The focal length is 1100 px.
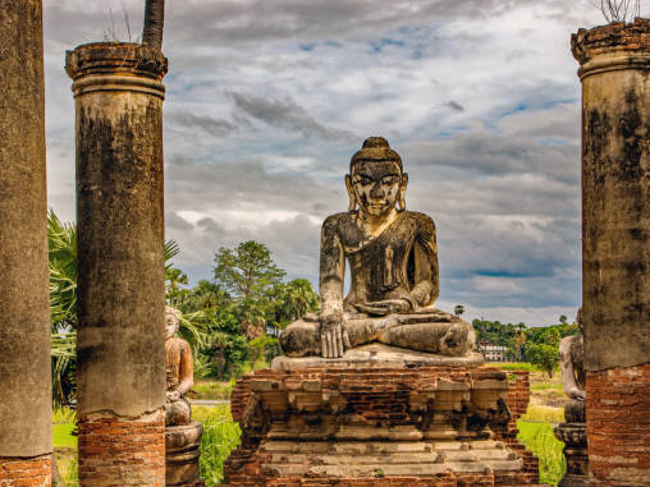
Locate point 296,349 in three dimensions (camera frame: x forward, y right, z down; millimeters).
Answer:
(13041, -341, 1258)

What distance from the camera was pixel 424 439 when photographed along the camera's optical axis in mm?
12216

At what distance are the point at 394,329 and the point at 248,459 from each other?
7.92 ft

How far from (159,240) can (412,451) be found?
12.0 ft

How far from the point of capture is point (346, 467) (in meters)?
11.9

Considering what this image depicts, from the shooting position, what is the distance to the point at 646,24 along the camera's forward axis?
39.8 ft

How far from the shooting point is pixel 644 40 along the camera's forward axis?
1209 cm

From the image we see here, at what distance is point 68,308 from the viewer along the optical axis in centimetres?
1970

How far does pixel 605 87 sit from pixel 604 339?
2.78 m

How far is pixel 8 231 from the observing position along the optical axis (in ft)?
26.3

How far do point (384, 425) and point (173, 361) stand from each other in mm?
3585

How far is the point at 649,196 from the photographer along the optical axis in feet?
39.6

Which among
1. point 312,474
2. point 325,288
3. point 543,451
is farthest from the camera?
point 543,451

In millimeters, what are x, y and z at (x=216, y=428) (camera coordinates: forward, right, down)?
(21482, -2111, 3623)

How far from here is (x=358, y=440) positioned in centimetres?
1214

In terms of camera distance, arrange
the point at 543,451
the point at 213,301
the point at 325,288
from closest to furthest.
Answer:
the point at 325,288
the point at 543,451
the point at 213,301

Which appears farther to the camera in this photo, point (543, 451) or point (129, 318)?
point (543, 451)

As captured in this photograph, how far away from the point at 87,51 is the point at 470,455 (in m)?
6.12

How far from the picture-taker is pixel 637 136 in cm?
1214

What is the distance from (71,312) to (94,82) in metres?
8.68

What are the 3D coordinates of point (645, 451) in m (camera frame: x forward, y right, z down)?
(11.71, 3.39, 2.21)

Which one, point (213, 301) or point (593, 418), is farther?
point (213, 301)

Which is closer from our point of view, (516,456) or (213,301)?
(516,456)
